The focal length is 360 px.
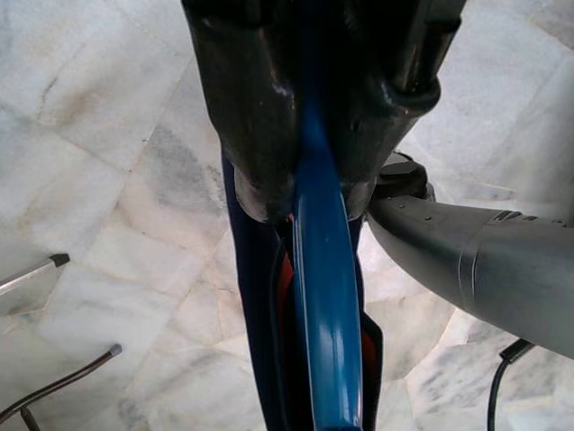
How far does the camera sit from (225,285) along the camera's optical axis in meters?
0.932

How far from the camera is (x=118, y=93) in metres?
0.720

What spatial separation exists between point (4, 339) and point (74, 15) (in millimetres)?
820

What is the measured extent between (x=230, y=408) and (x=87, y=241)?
2.272 ft

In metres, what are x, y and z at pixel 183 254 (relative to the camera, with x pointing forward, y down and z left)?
(0.881, 0.097, 0.255)

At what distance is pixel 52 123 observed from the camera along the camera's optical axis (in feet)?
2.400

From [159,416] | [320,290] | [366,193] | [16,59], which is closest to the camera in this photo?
[320,290]

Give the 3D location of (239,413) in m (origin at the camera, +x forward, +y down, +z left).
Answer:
(1.148, 0.644, 0.155)

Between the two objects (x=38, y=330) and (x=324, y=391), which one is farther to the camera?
(x=38, y=330)

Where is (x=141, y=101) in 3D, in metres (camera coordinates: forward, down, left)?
(0.729, -0.232, 0.297)

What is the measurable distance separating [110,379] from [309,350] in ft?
3.862

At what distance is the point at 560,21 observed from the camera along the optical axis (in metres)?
0.764

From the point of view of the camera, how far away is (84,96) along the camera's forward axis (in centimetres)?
71.6

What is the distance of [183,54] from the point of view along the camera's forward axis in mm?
701

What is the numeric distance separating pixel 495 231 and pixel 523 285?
0.174 feet

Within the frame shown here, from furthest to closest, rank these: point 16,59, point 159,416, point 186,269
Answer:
point 159,416 → point 186,269 → point 16,59

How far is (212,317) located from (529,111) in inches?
37.17

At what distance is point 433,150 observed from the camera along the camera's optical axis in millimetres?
843

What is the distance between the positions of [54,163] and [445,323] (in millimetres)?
1142

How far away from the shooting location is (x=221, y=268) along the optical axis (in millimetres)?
909

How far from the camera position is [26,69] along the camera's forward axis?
68.9 cm

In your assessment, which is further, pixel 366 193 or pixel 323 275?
pixel 366 193
